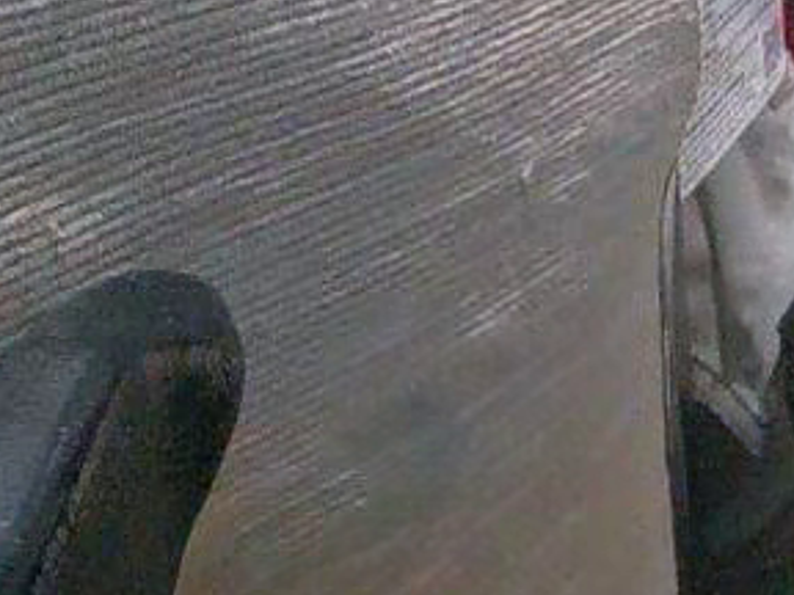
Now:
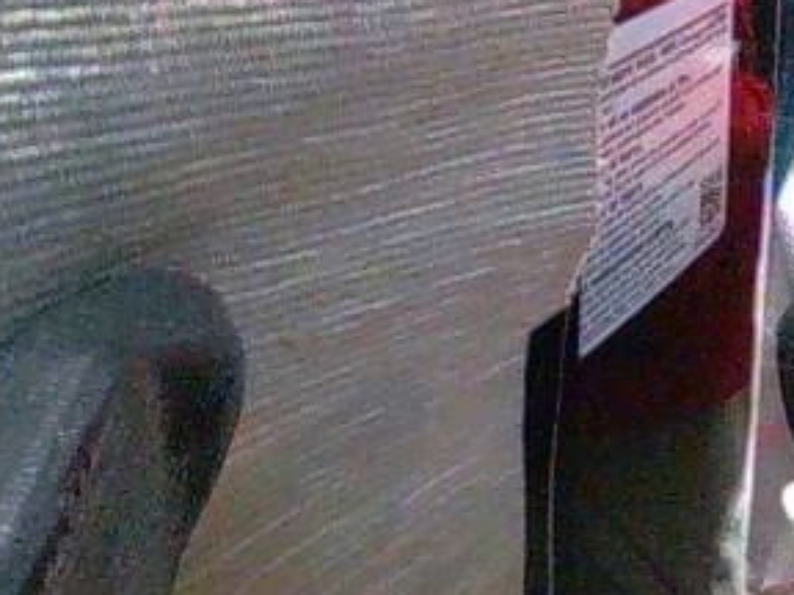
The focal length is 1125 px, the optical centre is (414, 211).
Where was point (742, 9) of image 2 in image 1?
out of view
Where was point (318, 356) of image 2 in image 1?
[497, 221]
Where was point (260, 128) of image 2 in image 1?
[442, 48]
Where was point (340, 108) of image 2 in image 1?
[494, 23]
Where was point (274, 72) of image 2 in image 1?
[446, 4]
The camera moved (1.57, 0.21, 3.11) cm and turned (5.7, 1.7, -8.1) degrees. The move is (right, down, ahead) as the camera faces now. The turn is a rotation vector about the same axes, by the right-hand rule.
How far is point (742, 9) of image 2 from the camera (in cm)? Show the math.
In image 1: out of view, so can't triangulate
Estimated depth ≈ 20.9 cm
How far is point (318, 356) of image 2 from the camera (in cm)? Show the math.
In image 1: (497, 221)
Lens distortion: small
Corrected for the turn = (497, 221) rotated by (-5.7, -1.7, 8.1) degrees = (454, 342)
Disparity in x = 454 − 318 = 136 px
Pixels from centre = 454 − 414 = 40 px
Depth = (focal length × move right − pixels from centre × move ahead) / disparity = (1125 × 1.57 − 40 × 3.11) / 136 = (1766.25 − 124.4) / 136 = 1641.85 / 136 = 12.1 cm
